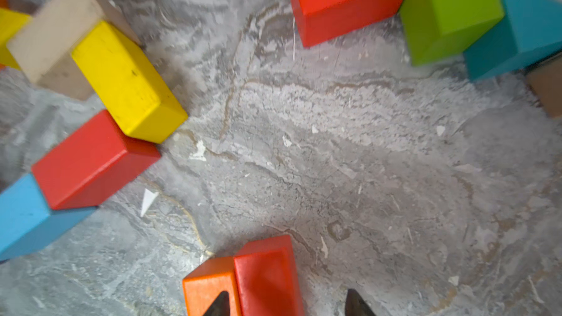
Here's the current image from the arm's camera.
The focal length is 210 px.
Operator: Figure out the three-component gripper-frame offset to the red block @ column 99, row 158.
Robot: Reaching the red block @ column 99, row 158 means the fingers travel 10.8 cm to the left, 4.6 cm up and 4.9 cm forward.
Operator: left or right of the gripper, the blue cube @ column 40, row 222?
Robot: With respect to the fingers, the blue cube @ column 40, row 222 is located on the left.
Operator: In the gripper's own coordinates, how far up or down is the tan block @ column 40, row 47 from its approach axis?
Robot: From the hand camera's perspective, the tan block @ column 40, row 47 is offset from the gripper centerline by 9.9 cm up.
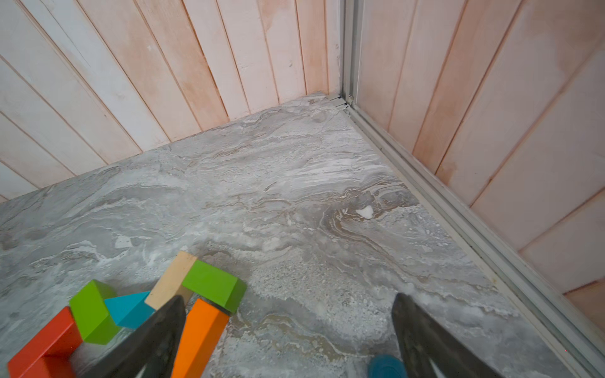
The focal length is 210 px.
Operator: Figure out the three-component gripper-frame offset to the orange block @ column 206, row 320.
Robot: Reaching the orange block @ column 206, row 320 means the fingers travel 8.2 cm to the left, 11.3 cm down and 6.6 cm forward.
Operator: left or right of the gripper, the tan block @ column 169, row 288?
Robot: With respect to the fingers, the tan block @ column 169, row 288 is located on the left.
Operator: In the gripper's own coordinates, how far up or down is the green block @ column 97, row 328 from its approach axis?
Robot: From the hand camera's perspective, the green block @ column 97, row 328 is offset from the gripper centerline by 14.0 cm down.
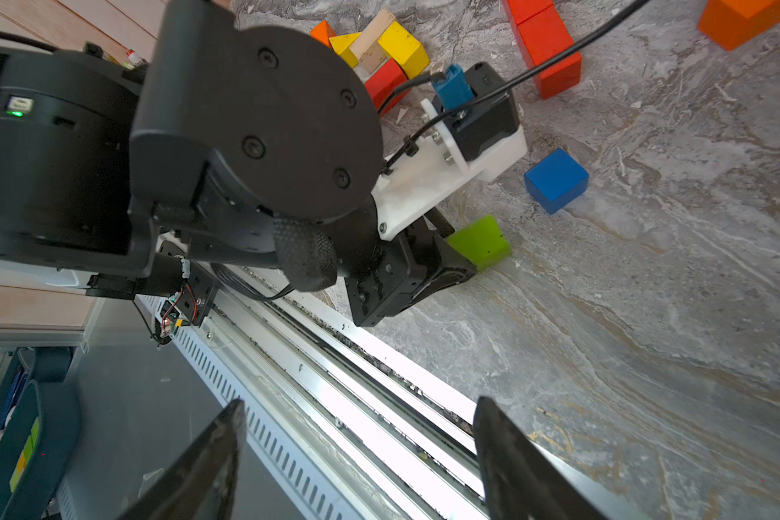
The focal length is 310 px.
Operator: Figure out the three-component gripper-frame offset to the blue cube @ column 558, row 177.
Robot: Reaching the blue cube @ column 558, row 177 means the fingers travel 14.2 cm to the right, 2.7 cm up and 15.9 cm forward.
